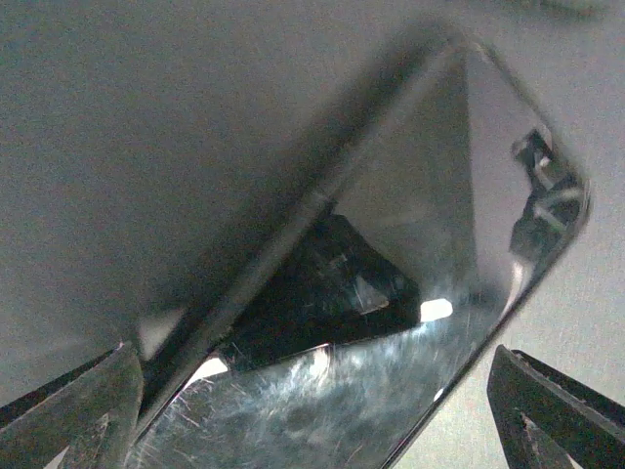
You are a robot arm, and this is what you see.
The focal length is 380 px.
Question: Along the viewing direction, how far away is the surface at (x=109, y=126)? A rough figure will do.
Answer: 9 centimeters.

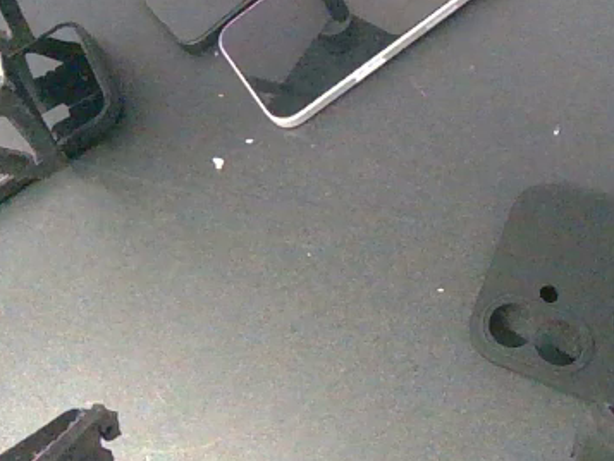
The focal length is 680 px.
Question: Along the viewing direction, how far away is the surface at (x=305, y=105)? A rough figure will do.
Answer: 31 centimeters.

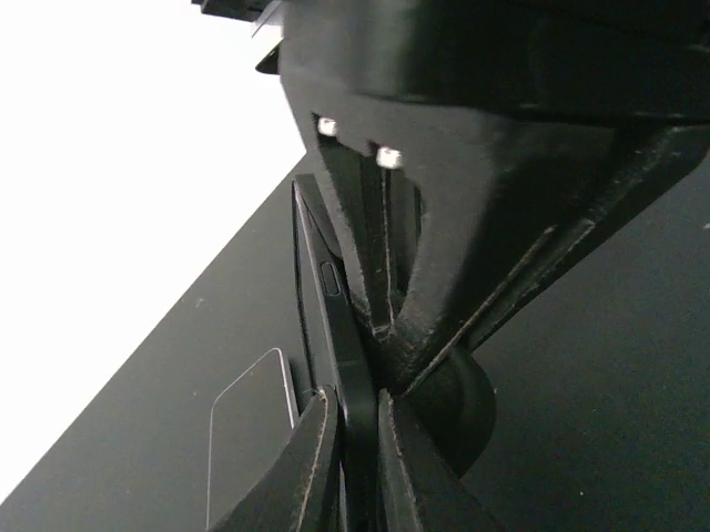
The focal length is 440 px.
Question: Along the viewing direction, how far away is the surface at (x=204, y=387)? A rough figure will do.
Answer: 36 centimeters.

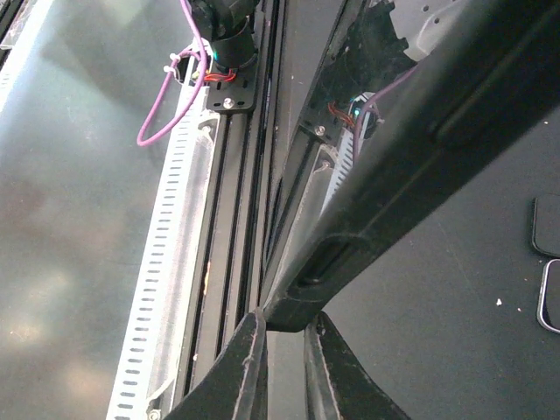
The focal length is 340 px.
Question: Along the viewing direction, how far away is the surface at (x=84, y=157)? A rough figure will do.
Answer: 51 centimeters.

